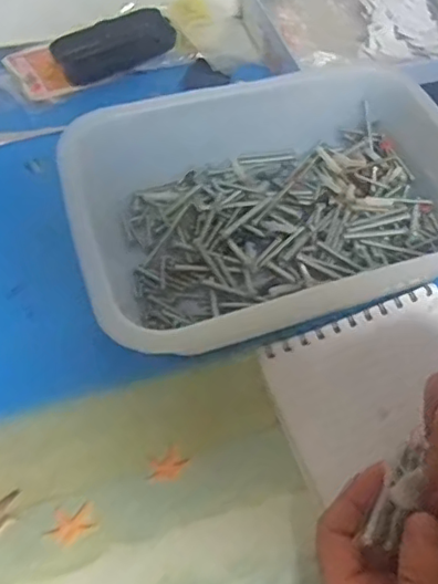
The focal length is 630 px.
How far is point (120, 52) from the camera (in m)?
0.570
